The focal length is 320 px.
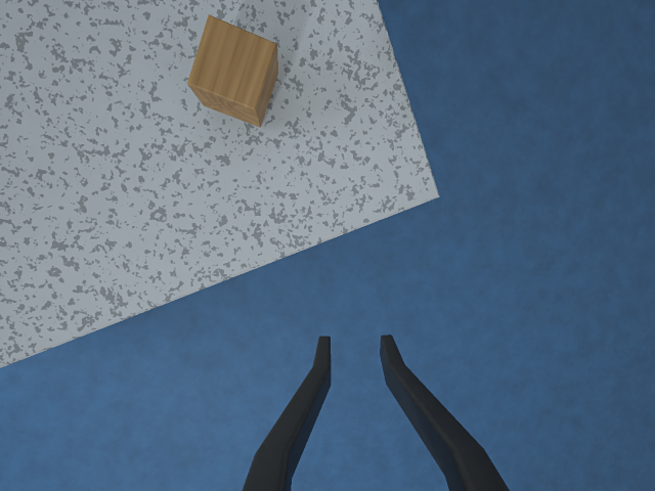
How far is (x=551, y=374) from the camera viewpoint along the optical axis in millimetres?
1099

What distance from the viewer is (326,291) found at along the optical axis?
96.7 centimetres

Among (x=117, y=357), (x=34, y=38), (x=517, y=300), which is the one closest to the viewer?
(x=34, y=38)

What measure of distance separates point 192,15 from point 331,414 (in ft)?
3.445

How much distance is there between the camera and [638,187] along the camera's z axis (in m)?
1.071

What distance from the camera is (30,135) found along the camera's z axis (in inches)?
8.61

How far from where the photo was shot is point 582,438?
1.143m

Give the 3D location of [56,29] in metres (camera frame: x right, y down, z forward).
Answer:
(-0.180, -0.144, 0.215)

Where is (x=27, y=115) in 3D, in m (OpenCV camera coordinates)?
(-0.203, -0.088, 0.217)

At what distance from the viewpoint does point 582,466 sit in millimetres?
1155

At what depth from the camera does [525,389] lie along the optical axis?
42.98 inches

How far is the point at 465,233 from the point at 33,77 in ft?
3.322

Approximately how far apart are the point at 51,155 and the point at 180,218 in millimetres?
93

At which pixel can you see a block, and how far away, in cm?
(234,71), 19.3 cm

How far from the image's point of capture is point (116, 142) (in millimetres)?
226

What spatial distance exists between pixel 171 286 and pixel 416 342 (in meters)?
0.919

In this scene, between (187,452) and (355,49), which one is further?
(187,452)
